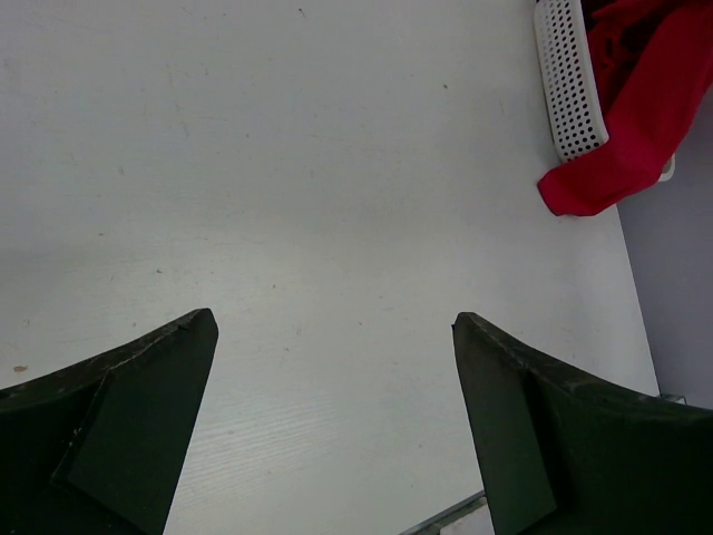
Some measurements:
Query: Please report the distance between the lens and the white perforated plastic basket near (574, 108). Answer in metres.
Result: 0.631 m
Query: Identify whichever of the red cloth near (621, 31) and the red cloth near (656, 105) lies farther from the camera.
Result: the red cloth near (621, 31)
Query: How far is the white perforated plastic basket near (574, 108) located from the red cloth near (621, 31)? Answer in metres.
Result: 0.167 m
